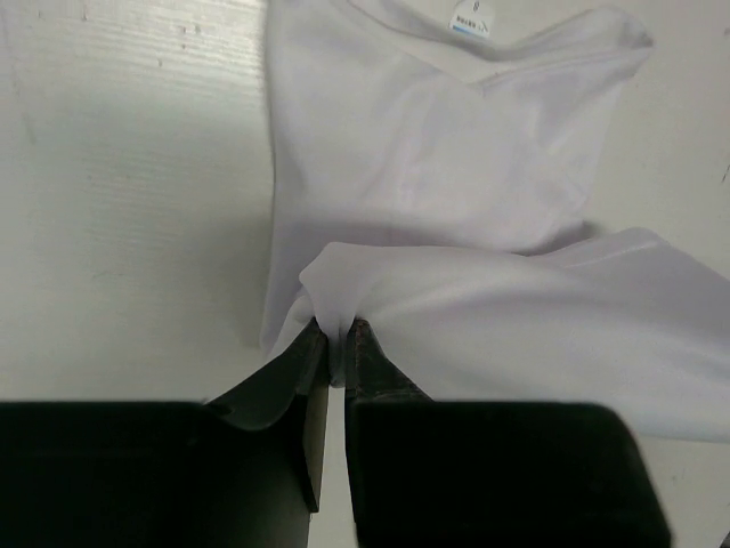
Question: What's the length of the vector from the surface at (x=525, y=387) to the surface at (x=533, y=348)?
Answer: 0.017 meters

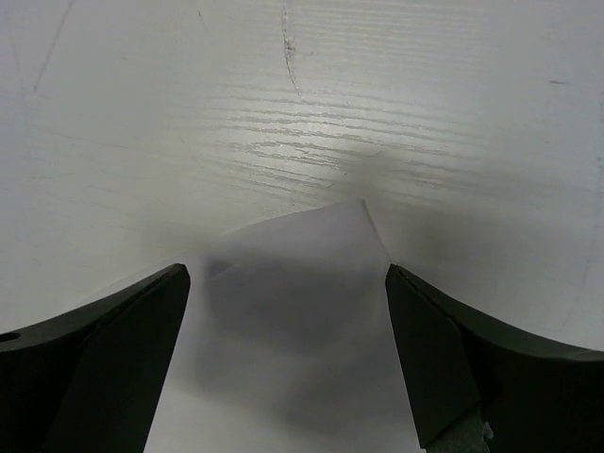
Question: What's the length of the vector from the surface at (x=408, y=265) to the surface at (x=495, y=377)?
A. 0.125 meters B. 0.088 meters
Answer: B. 0.088 meters

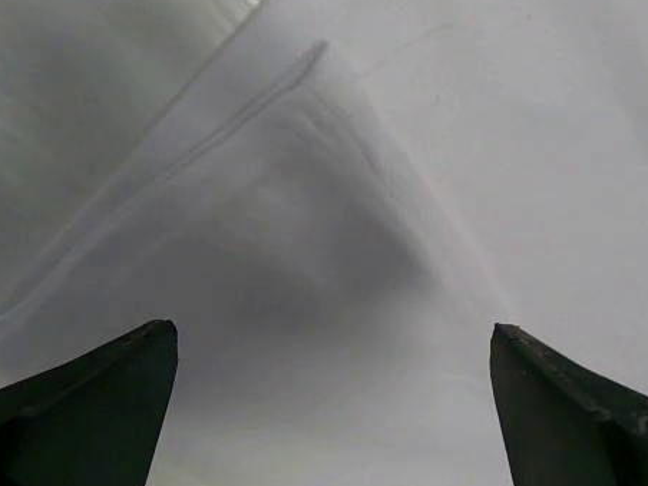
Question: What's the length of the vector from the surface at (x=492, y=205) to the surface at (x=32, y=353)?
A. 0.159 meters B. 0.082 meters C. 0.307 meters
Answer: A. 0.159 meters

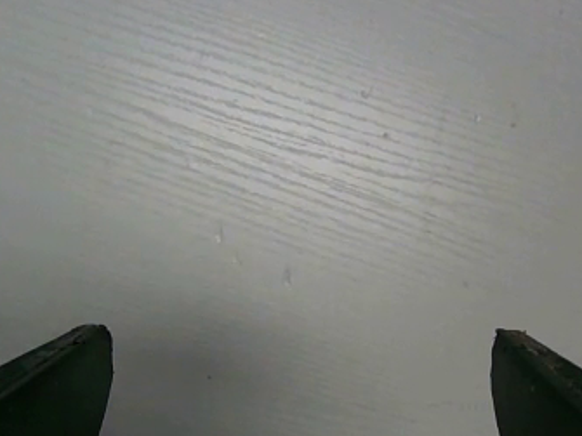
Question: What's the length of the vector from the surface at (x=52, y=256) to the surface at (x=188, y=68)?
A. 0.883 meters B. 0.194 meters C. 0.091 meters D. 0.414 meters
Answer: C. 0.091 meters

